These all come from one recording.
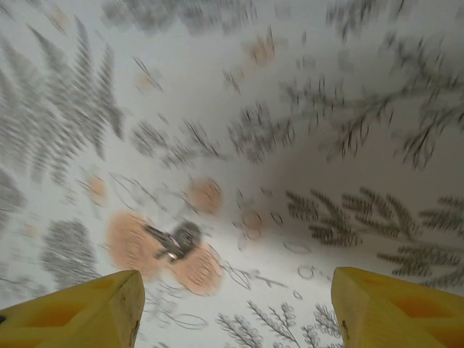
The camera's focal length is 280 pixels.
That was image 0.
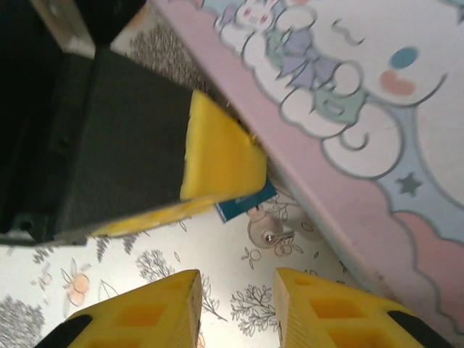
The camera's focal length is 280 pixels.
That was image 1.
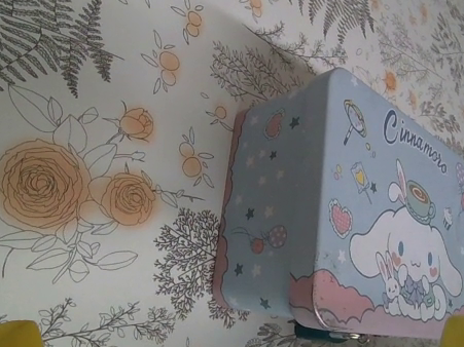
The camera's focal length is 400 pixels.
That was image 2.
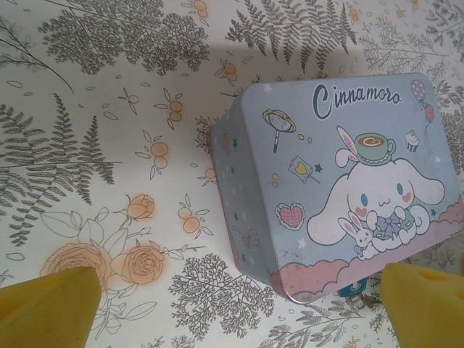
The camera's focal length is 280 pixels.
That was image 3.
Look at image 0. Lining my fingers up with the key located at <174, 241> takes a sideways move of 3.2 cm left.
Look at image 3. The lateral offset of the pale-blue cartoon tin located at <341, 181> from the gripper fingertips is 6.5 cm right.
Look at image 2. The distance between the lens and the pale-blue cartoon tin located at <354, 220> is 19.4 cm.
